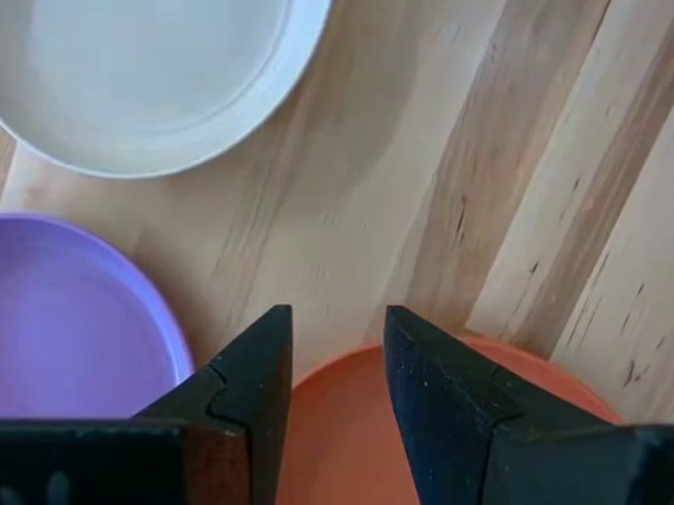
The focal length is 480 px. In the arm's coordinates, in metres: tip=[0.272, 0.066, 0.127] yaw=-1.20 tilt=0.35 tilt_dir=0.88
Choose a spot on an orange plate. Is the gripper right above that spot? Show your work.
Orange plate: at (345, 467)
Going straight down, the gripper lands at: (369, 269)
Offset right in the picture: about -0.011 m
Offset up in the picture: about -0.106 m
Picture right, in the arm's axes = (cos(yaw), sin(yaw)) = (cos(-1.20), sin(-1.20)) = (0.362, -0.932)
Picture up, in the arm's axes = (-sin(yaw), cos(yaw)) = (0.932, 0.362)
Move = offset right * picture right + offset up * picture up = -0.011 * (0.362, -0.932) + (-0.106) * (0.932, 0.362) = (-0.103, -0.028) m
New position = tip + move = (0.272, 0.066) + (-0.103, -0.028) = (0.169, 0.038) m
Length of the move = sqrt((-0.103)^2 + (-0.028)^2) = 0.107 m
Lined up (within 0.02 m)? 0.107 >= 0.02, so no
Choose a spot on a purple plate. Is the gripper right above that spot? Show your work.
Purple plate: at (28, 333)
Going straight down, the gripper lands at: (369, 269)
Offset right in the picture: about -0.196 m
Offset up in the picture: about -0.041 m
Picture right, in the arm's axes = (cos(yaw), sin(yaw)) = (cos(-1.20), sin(-1.20)) = (0.362, -0.932)
Picture up, in the arm's axes = (-sin(yaw), cos(yaw)) = (0.932, 0.362)
Move = offset right * picture right + offset up * picture up = -0.196 * (0.362, -0.932) + (-0.041) * (0.932, 0.362) = (-0.109, 0.168) m
New position = tip + move = (0.272, 0.066) + (-0.109, 0.168) = (0.163, 0.234) m
Length of the move = sqrt((-0.109)^2 + 0.168^2) = 0.200 m
Lined up (within 0.02 m)? 0.200 >= 0.02, so no
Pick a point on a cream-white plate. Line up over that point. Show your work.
Cream-white plate: at (129, 69)
Going straight down, the gripper lands at: (369, 269)
Offset right in the picture: about -0.126 m
Offset up in the picture: about 0.106 m
Picture right, in the arm's axes = (cos(yaw), sin(yaw)) = (cos(-1.20), sin(-1.20)) = (0.362, -0.932)
Picture up, in the arm's axes = (-sin(yaw), cos(yaw)) = (0.932, 0.362)
Move = offset right * picture right + offset up * picture up = -0.126 * (0.362, -0.932) + 0.106 * (0.932, 0.362) = (0.053, 0.156) m
New position = tip + move = (0.272, 0.066) + (0.053, 0.156) = (0.325, 0.222) m
Length of the move = sqrt(0.053^2 + 0.156^2) = 0.165 m
Lined up before moving (within 0.02 m)? 0.165 >= 0.02, so no
